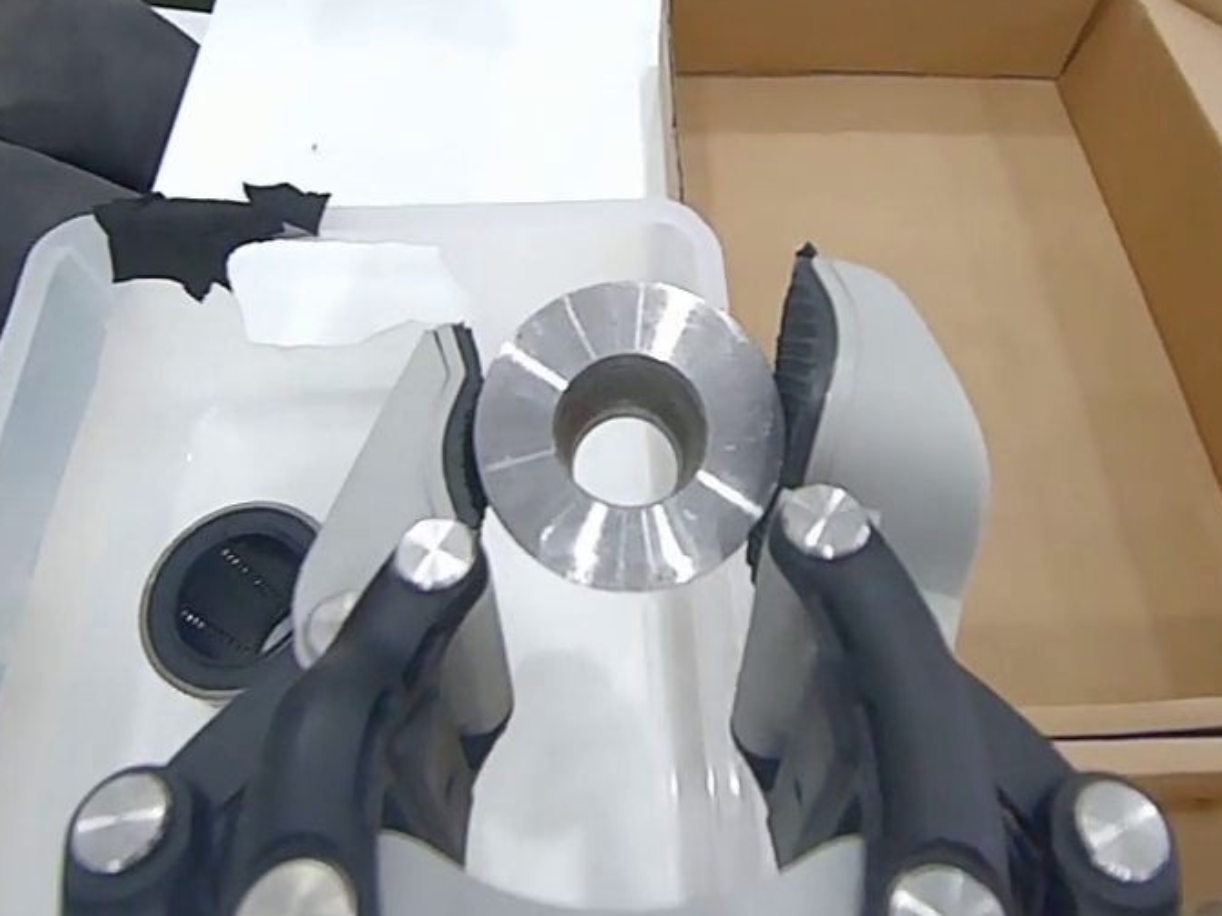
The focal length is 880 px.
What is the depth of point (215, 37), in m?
0.440
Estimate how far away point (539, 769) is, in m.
0.270
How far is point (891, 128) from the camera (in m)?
0.417
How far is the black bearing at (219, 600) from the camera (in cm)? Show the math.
Real span ~ 4.9 cm
Edges: (194, 697), (245, 505)
Apparent span = sqrt((245 - 194)**2 + (697 - 505)**2) = 199 px
Distance = focal length * real span / apparent span = 880 * 4.9 / 199 = 21.7 cm
